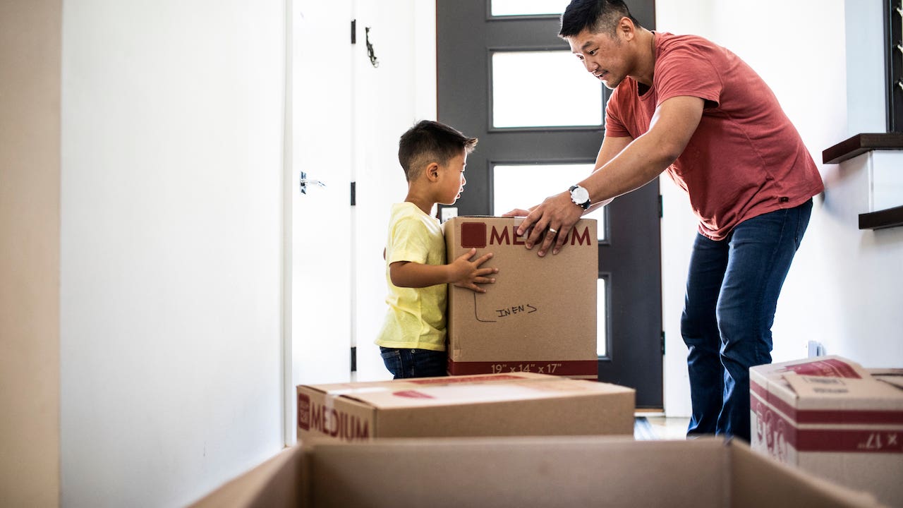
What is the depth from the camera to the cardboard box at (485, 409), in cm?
70.3
